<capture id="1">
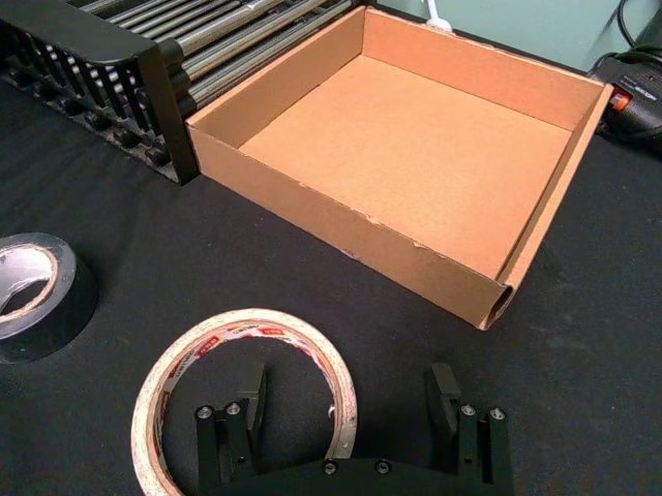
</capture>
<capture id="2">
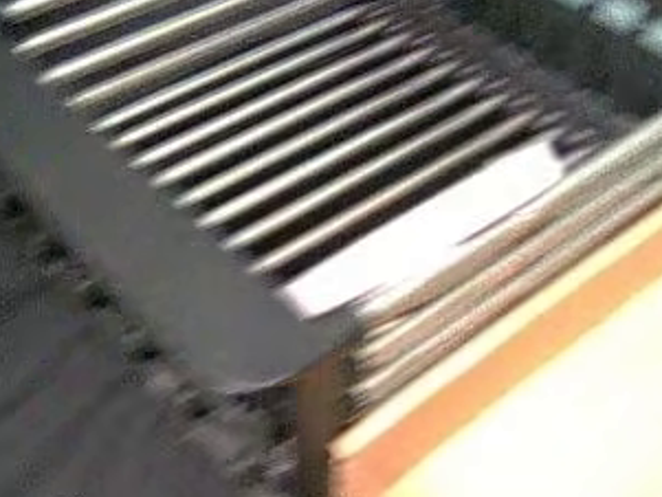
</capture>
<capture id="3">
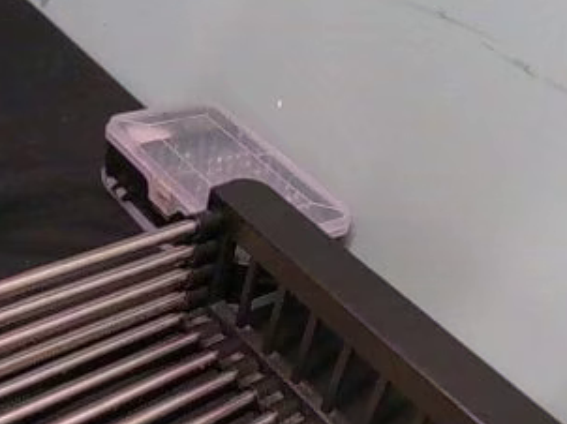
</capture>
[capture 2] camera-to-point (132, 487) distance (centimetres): 26.8
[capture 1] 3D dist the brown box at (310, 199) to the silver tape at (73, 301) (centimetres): 12.4
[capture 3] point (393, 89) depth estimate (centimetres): 42.3
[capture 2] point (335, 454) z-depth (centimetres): 23.3
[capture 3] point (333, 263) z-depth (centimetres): 34.3
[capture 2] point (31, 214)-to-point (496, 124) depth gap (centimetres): 5.2
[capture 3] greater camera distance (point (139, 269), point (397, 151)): point (397, 151)
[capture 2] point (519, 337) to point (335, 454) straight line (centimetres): 7.5
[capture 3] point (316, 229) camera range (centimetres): 36.4
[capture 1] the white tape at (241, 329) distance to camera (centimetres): 19.8
